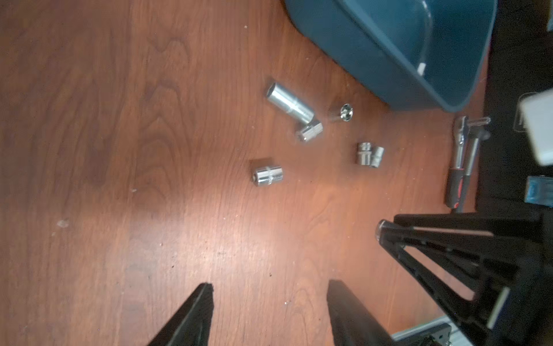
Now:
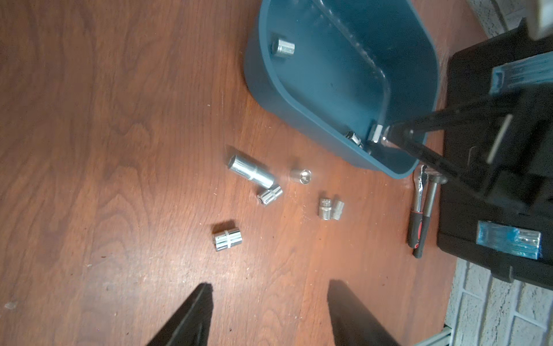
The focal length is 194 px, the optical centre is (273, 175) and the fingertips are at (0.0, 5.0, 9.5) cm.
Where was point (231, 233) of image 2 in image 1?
[272, 169]
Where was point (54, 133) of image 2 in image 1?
[94, 43]
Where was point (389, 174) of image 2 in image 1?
[442, 104]
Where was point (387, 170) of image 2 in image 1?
[440, 100]
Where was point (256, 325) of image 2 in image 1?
[295, 273]
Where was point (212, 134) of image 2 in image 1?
[249, 60]
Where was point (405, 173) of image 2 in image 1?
[458, 105]
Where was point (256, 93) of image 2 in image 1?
[295, 11]
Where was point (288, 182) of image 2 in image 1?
[326, 123]
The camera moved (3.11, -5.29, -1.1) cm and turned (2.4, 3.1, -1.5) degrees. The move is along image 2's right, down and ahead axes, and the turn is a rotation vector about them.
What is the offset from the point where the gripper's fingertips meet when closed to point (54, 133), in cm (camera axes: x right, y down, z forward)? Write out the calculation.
Match in image 1: (94, 43)
Lens distortion: small
Without the rotation = (94, 43) rotated by (-2.4, -3.1, 1.5) degrees = (83, 43)
Disparity in y = 43 - 133 = -90 px
Pixels from centre = 43 - 175 = -132 px
Depth = (focal length * move down - pixels from centre * move ahead) / disparity = (194 * (-5.29) - (-132) * (-1.1)) / (-90) = (-1026.26 - 145.2) / (-90) = -1171.46 / (-90) = 13.0 cm
Right of the camera ≈ -14.8 cm
Down from the camera ≈ -2.7 cm
From the fingertips = (right, down, depth) - fingertips = (-14.8, -2.7, 13.0) - (0.0, 5.0, 9.5) = (-14.8, -7.7, 3.5) cm
Between the fingers? no
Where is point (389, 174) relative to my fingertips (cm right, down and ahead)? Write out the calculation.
Match in image 1: (442, 104)
Lens distortion: small, but non-square pixels can throw off triangulation
Depth by eye ≈ 22.0 cm
Right of the camera ≈ 13.3 cm
Down from the camera ≈ -0.2 cm
From the fingertips = (right, down, depth) - fingertips = (13.3, -0.2, 22.0) - (0.0, 5.0, 9.5) = (13.3, -5.2, 12.5) cm
Between the fingers? no
